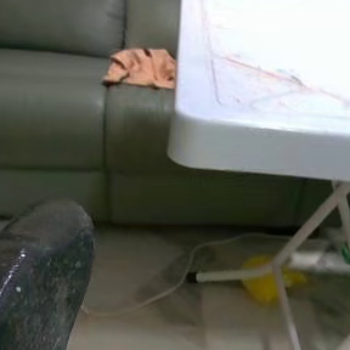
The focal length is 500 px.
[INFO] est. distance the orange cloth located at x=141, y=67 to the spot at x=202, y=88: 909 millimeters.
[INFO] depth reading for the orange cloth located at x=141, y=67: 1317 millimeters.
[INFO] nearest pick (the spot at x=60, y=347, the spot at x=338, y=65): The spot at x=60, y=347.
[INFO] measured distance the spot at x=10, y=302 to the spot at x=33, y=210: 28 millimeters.
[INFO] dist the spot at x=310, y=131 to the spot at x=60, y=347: 331 millimeters.
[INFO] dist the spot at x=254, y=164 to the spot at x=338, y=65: 235 millimeters.
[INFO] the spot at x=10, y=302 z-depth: 66 millimeters.
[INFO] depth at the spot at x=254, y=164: 394 millimeters.
